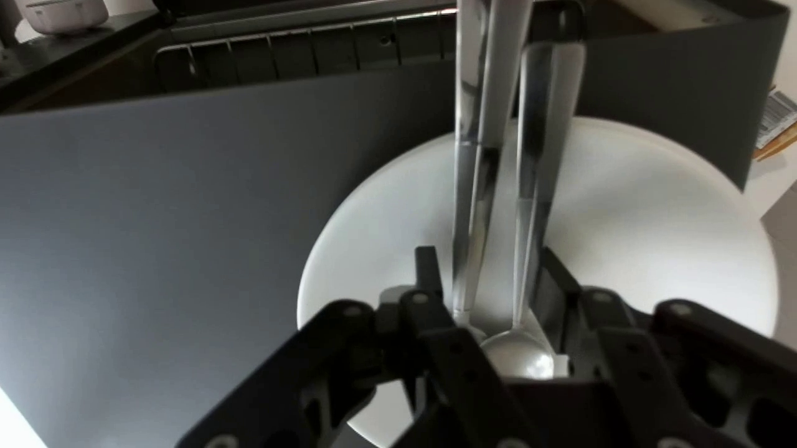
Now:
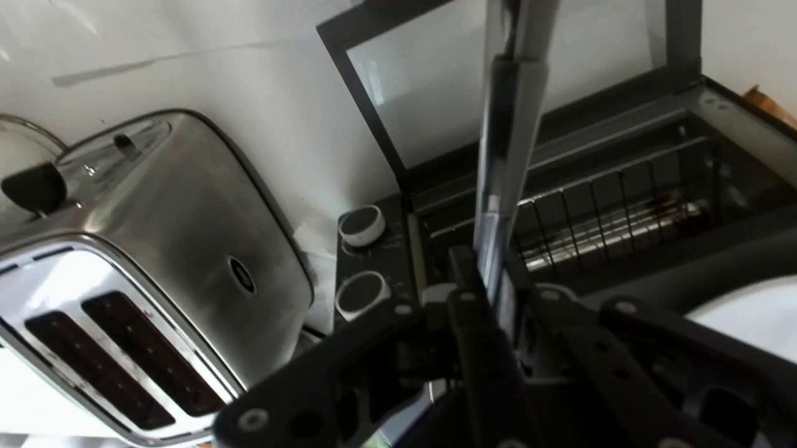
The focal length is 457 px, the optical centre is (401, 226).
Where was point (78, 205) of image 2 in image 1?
out of view
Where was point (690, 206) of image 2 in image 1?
hidden
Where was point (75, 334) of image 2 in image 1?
out of view
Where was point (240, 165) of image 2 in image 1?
out of view
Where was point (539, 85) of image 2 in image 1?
moved
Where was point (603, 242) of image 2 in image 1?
hidden
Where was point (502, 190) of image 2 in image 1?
moved
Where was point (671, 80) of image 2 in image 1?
out of view
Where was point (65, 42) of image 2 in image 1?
out of view
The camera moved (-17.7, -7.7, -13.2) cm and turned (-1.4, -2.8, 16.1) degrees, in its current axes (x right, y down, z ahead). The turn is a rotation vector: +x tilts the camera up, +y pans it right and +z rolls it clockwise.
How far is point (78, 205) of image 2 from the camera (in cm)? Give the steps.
Match in image 1: out of view, so can't triangulate
Depth by eye ≈ 31.1 cm
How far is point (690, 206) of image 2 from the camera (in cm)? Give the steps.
Match in image 1: hidden, so can't triangulate
Depth by eye ≈ 43.3 cm
